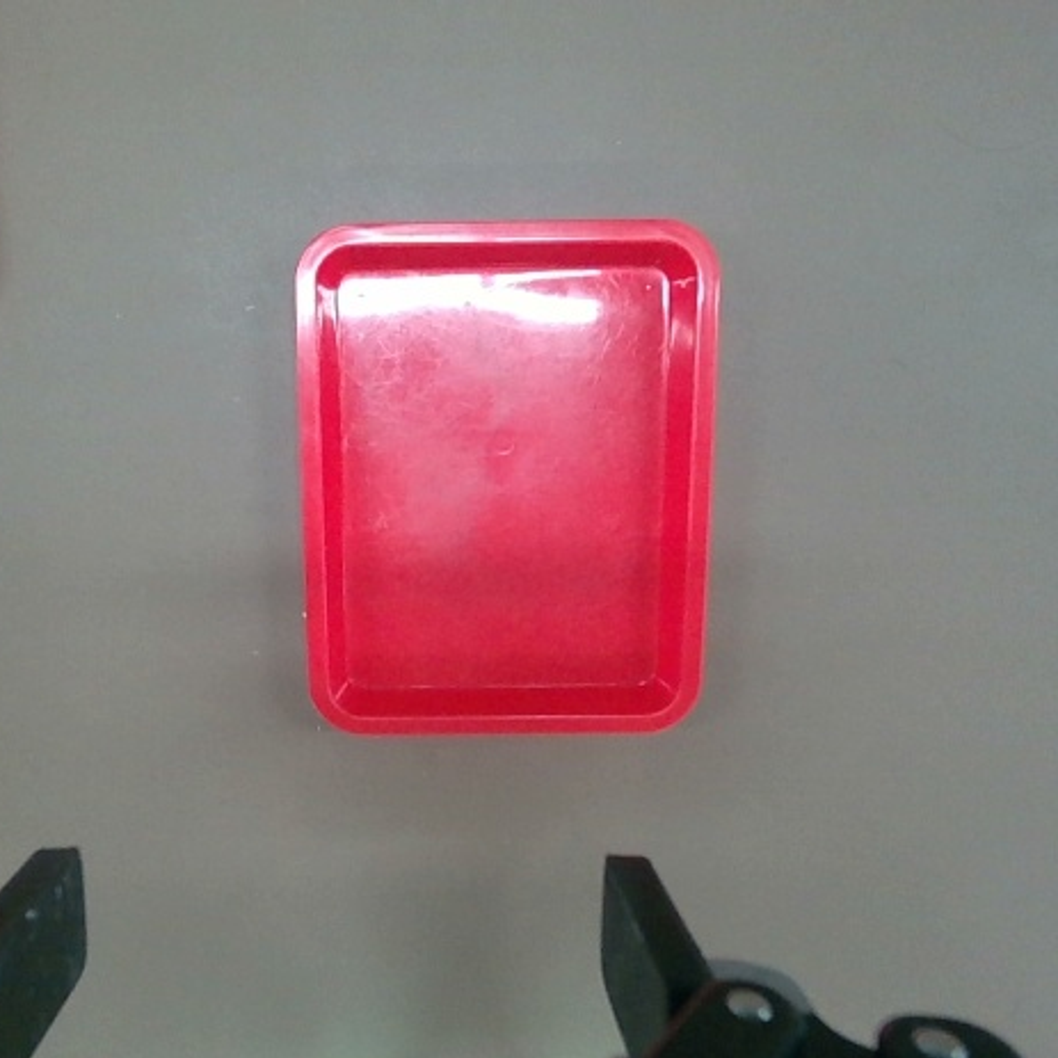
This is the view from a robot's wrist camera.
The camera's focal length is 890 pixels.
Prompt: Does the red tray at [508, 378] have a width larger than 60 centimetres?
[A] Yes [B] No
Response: B

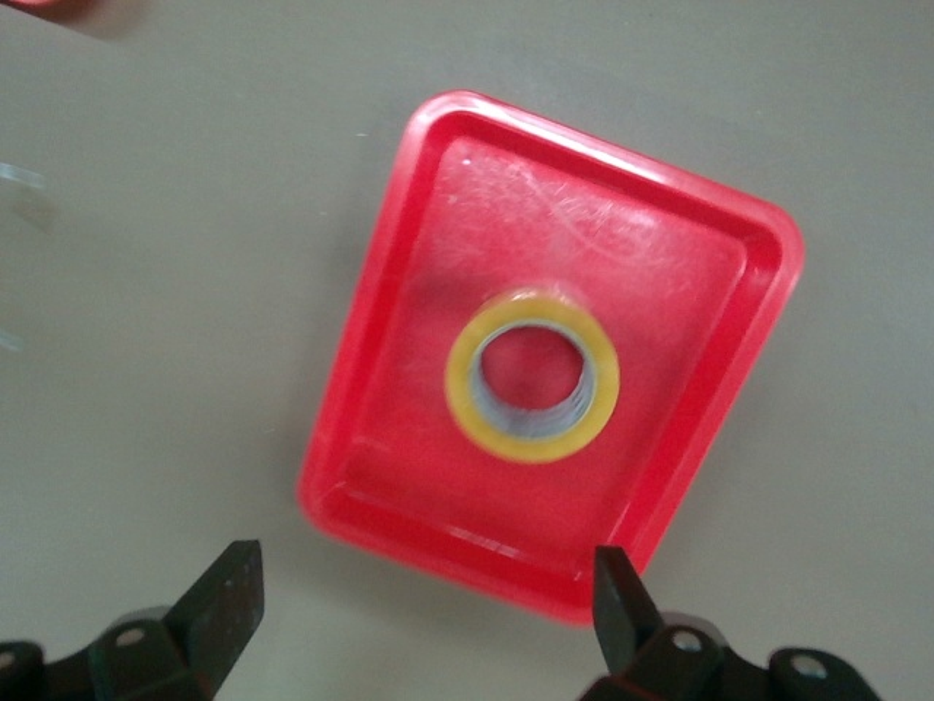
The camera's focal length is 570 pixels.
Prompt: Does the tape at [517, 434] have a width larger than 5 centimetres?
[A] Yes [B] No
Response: A

